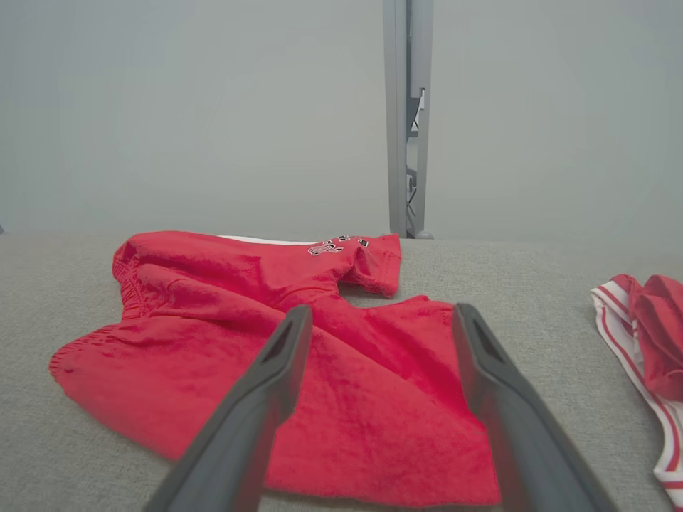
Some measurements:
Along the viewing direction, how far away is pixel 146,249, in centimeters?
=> Its depth is about 32cm.
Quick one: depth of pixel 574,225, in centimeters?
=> Looks like 63cm.
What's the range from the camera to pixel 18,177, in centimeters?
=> It's roughly 84cm from the lens.
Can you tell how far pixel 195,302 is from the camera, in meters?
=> 0.25m or so.
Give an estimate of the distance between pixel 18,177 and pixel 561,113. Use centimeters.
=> The distance is about 111cm.
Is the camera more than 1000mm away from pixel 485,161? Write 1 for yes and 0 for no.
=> 0
